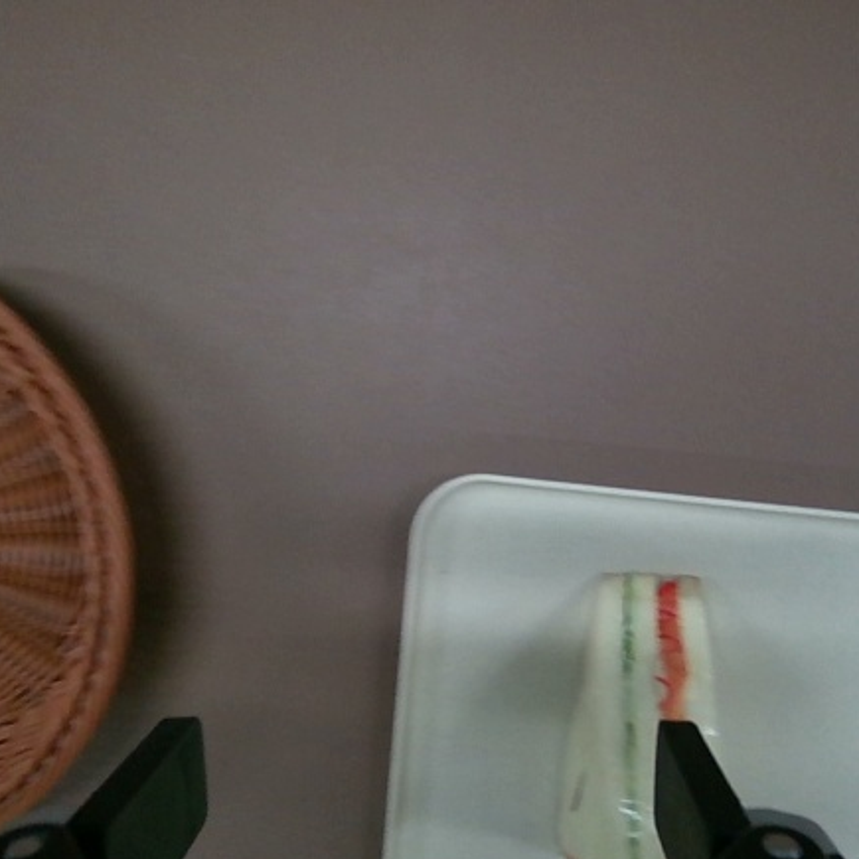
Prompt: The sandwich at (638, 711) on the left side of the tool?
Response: no

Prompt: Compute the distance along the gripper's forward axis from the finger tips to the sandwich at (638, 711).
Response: approximately 15.1 cm

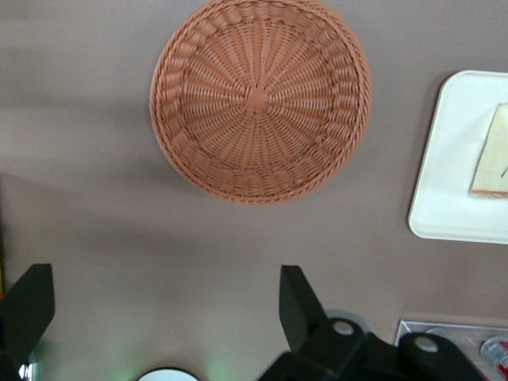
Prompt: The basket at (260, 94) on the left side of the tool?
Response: no

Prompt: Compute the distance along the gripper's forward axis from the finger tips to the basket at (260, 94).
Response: approximately 39.8 cm

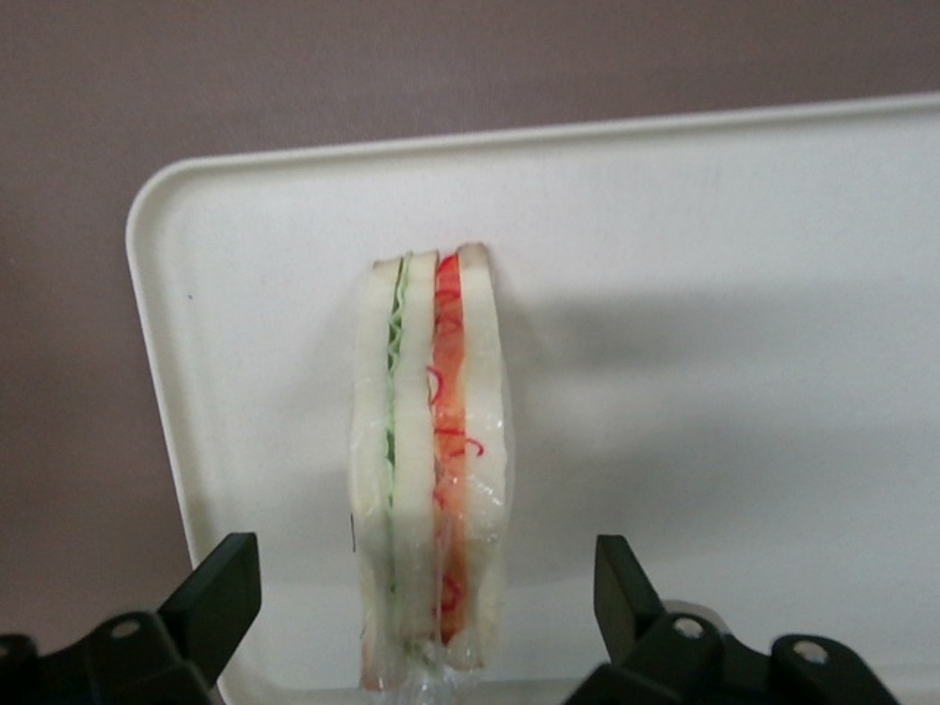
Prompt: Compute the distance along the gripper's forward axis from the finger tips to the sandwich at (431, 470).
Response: approximately 0.6 cm

